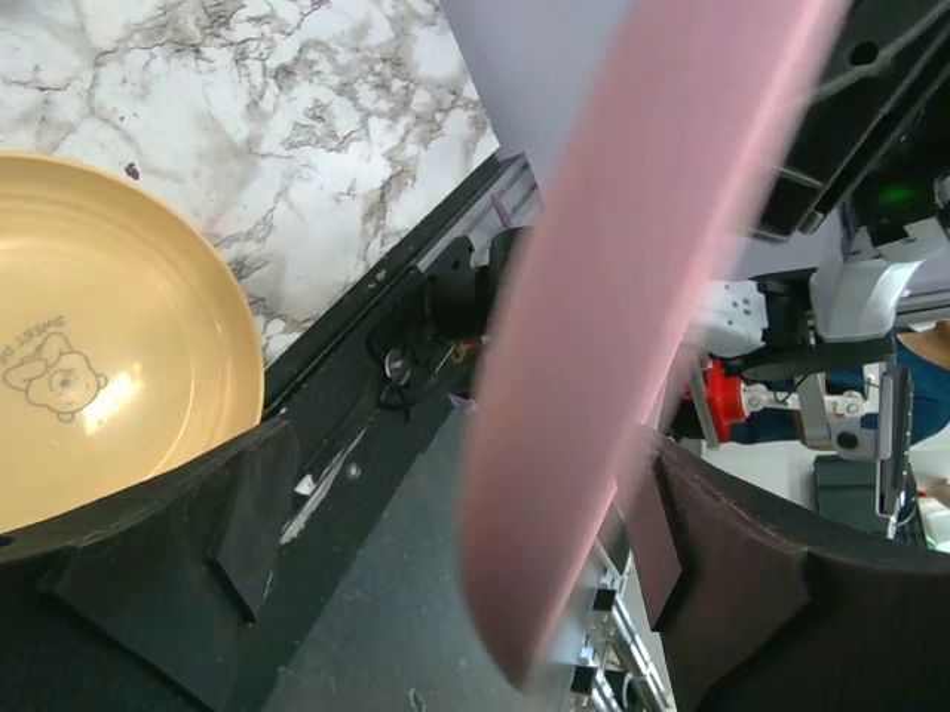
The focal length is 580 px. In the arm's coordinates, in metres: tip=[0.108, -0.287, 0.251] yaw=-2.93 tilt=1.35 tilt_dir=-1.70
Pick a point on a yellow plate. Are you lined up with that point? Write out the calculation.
Yellow plate: at (134, 367)
Spot straight below the gripper: (57, 483)
Error right in the picture ≈ 0.024 m
Error up in the picture ≈ 0.064 m
Picture right, in the arm's axes = (cos(yaw), sin(yaw)) = (cos(-2.93), sin(-2.93)) = (-0.978, -0.210)
Picture up, in the arm's axes = (-sin(yaw), cos(yaw)) = (0.210, -0.978)
Move = error right × picture right + error up × picture up = 0.024 × (-0.978, -0.210) + 0.064 × (0.210, -0.978) = (-0.010, -0.068) m
New position = tip + move = (0.108, -0.287) + (-0.010, -0.068) = (0.098, -0.355) m
Length of the move = √((-0.010)² + (-0.068)²) = 0.069 m
Lined up (within 0.02 m)? 0.069 ≥ 0.02, so no
